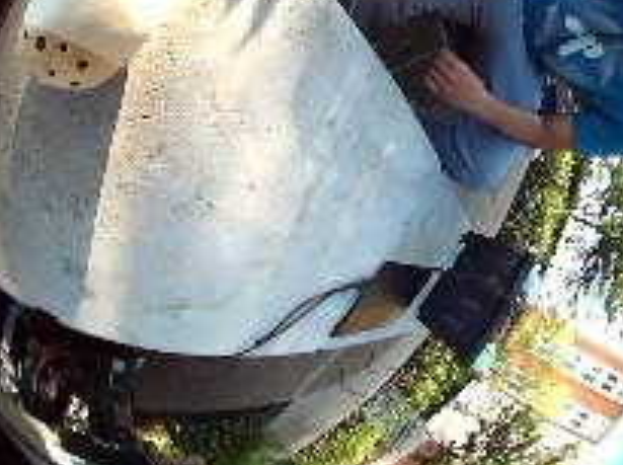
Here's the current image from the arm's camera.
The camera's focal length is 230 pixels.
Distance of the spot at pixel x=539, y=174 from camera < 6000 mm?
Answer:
Yes.
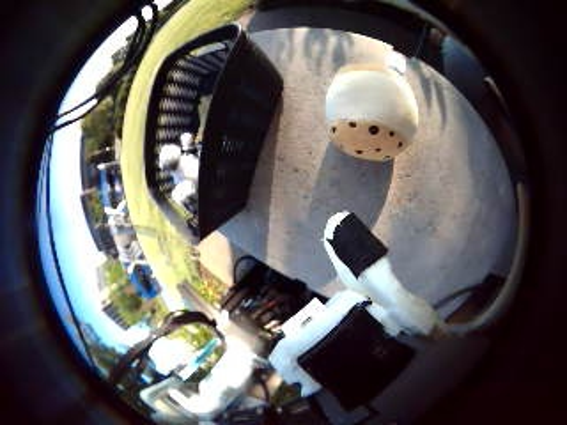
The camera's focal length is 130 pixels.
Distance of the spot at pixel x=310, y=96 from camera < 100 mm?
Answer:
No.
